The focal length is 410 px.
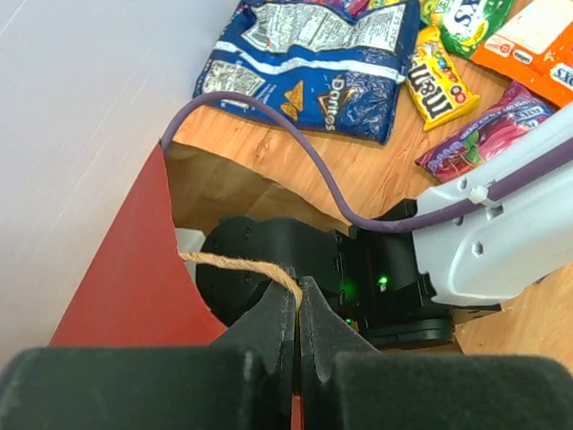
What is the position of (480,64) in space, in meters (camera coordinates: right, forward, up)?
(0.216, 0.453, 0.168)

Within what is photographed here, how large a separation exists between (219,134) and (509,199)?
0.452 metres

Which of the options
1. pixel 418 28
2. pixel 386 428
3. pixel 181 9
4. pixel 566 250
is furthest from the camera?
pixel 181 9

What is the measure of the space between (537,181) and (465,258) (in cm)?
5.0

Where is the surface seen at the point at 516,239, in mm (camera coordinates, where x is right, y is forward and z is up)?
(98, 169, -10)

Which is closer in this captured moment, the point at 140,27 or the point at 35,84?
the point at 35,84

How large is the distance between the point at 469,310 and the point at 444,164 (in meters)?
0.216

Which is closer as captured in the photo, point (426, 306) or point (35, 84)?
point (426, 306)

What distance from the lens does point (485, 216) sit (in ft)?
0.602

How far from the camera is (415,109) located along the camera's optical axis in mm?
472

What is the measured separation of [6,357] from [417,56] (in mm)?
600

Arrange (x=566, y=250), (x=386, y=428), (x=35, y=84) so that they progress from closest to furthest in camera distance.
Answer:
(x=386, y=428)
(x=566, y=250)
(x=35, y=84)

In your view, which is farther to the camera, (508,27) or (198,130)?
(198,130)

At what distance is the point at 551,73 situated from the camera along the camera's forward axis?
0.412 m

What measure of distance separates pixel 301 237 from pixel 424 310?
79 millimetres

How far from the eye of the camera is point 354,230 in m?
0.282

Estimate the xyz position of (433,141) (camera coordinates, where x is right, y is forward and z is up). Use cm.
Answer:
(16.2, 44.8, 8.1)

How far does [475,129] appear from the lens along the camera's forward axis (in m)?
0.409

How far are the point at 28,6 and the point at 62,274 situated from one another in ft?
0.980

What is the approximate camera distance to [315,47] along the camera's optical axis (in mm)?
508

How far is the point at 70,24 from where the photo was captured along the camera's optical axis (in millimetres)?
445

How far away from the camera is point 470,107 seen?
1.433 feet

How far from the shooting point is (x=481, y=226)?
0.186m
